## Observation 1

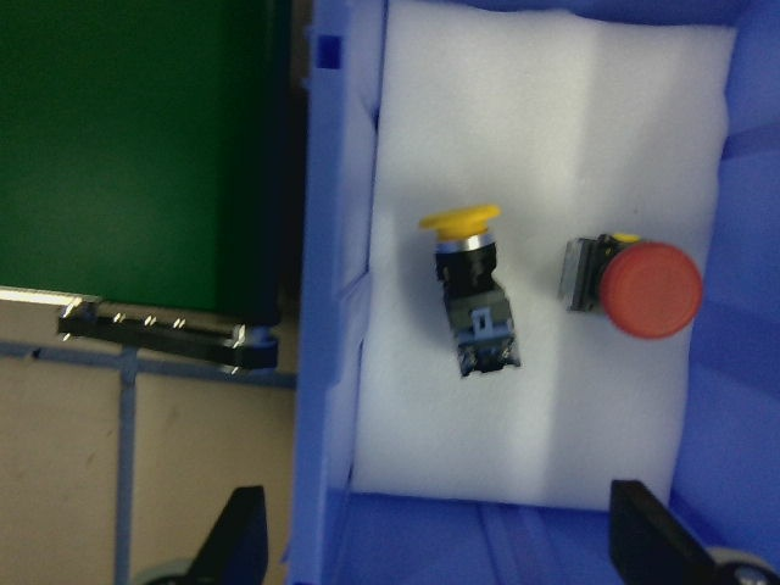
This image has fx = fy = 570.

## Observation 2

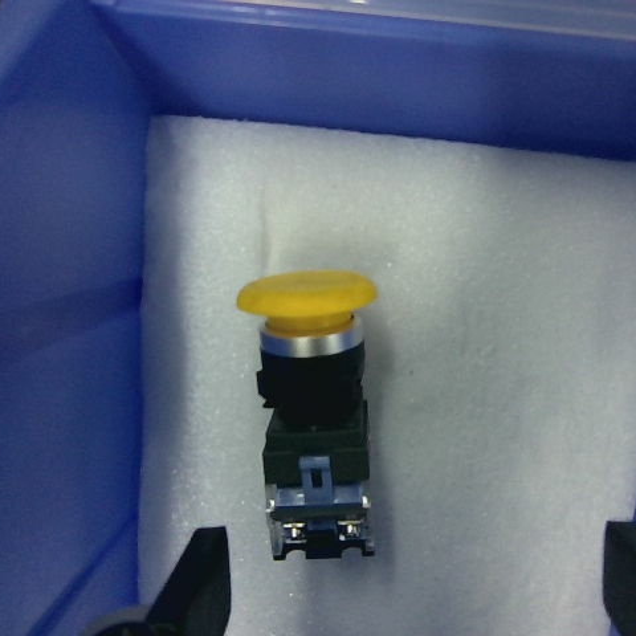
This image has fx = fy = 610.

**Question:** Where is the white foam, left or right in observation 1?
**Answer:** Right

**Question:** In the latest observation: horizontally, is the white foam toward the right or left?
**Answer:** Right

